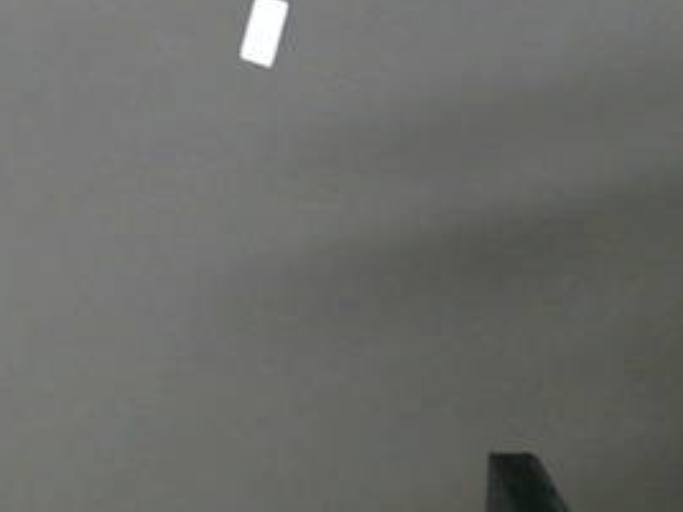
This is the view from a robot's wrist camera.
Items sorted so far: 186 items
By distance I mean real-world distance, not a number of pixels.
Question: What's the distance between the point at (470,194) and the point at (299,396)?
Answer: I'd say 16.1 cm.

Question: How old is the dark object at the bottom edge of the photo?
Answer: The age of that object cannot be determined from the photo.

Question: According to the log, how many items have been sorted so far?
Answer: 186 items

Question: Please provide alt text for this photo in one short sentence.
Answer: A plain, softly shadowed surface with a bright white four-sided shape near the top and a dark object at the bottom edge.

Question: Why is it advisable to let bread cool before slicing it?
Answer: Cooling allows the crumb to set, so the bread slices cleanly rather than becoming gummy.

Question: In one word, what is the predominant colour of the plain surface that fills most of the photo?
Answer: Grey

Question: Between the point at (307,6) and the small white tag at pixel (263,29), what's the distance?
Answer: The distance is about 2.7 cm.

